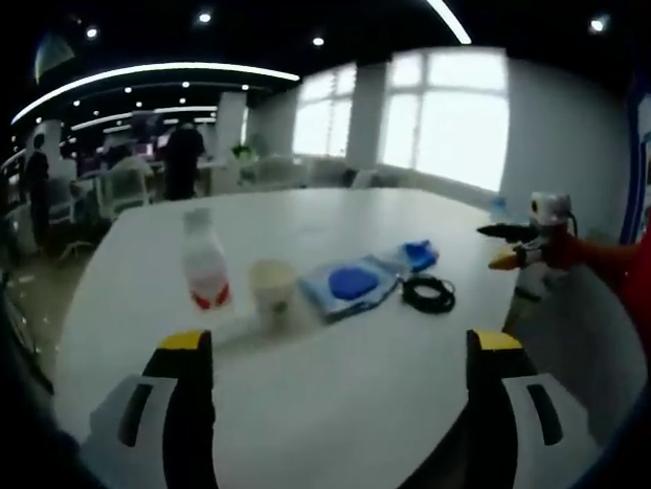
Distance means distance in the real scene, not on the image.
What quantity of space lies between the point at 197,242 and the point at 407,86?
3.245m

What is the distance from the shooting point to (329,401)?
0.197m

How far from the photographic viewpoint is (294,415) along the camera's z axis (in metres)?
0.177

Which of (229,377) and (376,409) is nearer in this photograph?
(376,409)

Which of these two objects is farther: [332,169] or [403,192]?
[332,169]

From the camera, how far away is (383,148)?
113.53 inches

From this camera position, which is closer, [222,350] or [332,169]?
[222,350]

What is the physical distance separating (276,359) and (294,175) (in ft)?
8.901

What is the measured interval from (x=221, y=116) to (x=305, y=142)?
2.563 metres

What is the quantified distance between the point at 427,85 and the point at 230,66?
3.448 metres

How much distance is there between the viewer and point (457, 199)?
2.174 metres

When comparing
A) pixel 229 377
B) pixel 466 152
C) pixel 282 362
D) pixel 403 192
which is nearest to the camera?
pixel 229 377

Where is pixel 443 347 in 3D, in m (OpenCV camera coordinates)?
(0.173, 0.155, 0.272)

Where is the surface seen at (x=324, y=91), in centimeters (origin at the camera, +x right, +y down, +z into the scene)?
(-4.9, -291.8, 353.2)

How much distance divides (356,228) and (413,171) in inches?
89.36

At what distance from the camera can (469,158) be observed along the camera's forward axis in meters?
1.963

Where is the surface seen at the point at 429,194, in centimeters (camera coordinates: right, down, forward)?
(94.1, -45.5, 182.3)

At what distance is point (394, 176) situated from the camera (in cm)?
281.9

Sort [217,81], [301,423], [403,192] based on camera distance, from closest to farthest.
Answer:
1. [301,423]
2. [403,192]
3. [217,81]

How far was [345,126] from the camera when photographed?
3336mm

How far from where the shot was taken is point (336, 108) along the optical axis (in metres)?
3.410

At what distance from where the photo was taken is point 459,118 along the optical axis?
75.25 inches

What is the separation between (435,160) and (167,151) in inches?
127.01
